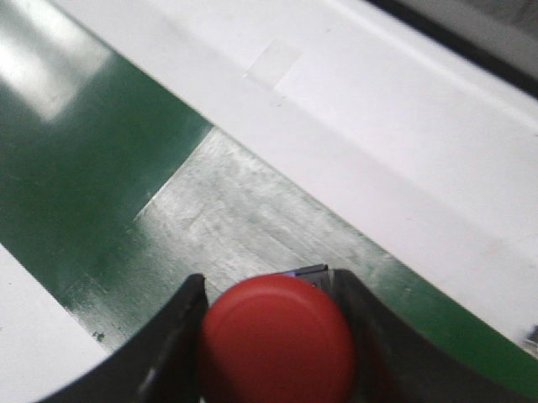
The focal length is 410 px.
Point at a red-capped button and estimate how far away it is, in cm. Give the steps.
Pixel: (275, 344)
Endpoints: (199, 338), (351, 338)
Apparent span = 351 − 199 = 152 px
True span ≈ 3.5 cm
Depth = focal length × true span / apparent span = 410 × 3.5 / 152 = 9.4 cm
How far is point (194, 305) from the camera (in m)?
0.095
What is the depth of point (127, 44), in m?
0.382
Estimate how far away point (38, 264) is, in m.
0.254
